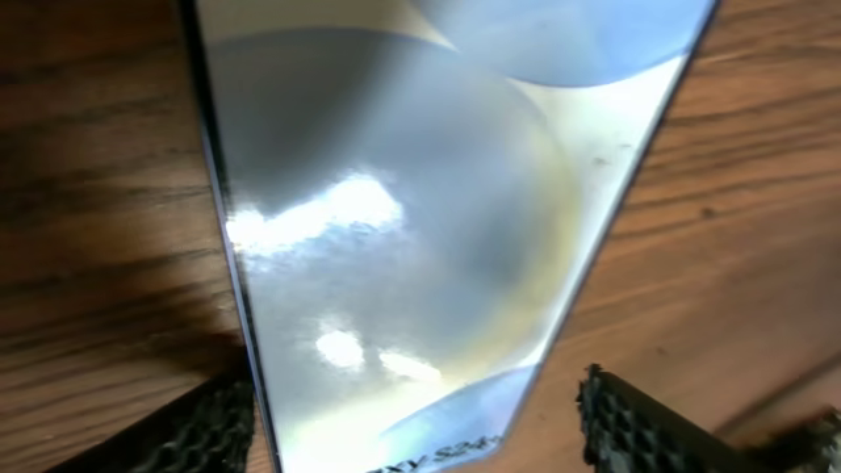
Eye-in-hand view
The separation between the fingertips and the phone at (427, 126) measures 2.3 in.
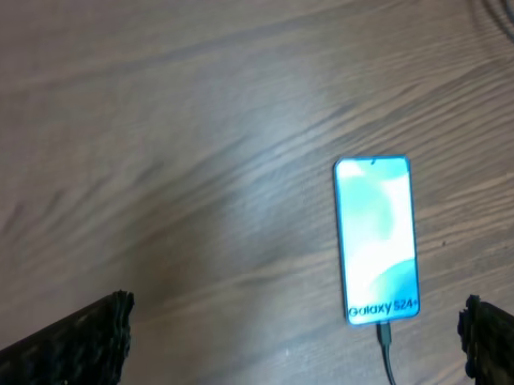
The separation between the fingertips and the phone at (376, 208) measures 9.8 in.
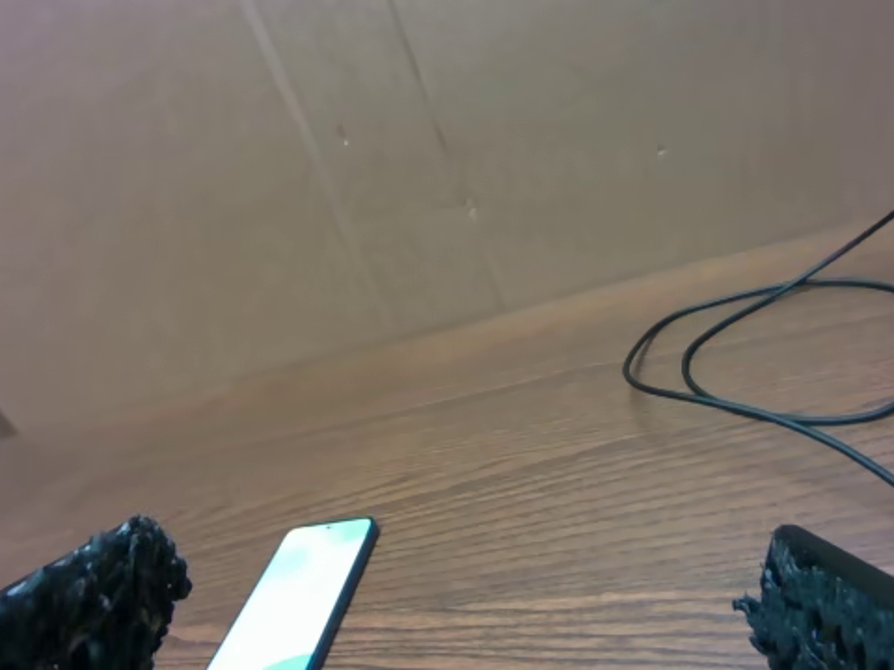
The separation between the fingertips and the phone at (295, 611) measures 12.4 in.
